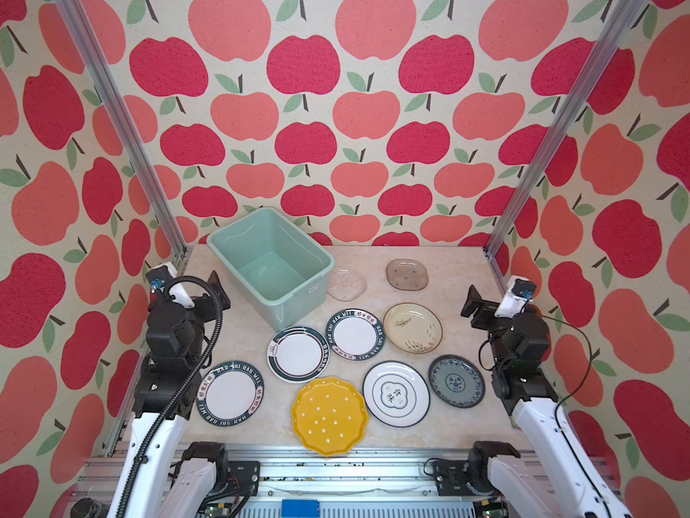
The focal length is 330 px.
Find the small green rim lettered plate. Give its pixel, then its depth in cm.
(353, 334), 101.2 cm
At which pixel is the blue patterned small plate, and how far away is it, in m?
(456, 380), 0.901 m
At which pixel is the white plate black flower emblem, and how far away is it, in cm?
(395, 393), 87.8 cm
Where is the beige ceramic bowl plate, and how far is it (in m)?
(410, 327), 1.014 m
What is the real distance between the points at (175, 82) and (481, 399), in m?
1.151
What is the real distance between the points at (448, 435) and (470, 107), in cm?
87.7
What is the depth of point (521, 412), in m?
0.547
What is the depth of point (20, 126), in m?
0.595
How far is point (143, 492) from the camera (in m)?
0.415
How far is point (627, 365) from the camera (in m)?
0.715
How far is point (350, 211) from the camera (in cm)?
116.1
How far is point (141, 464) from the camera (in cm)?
42.9
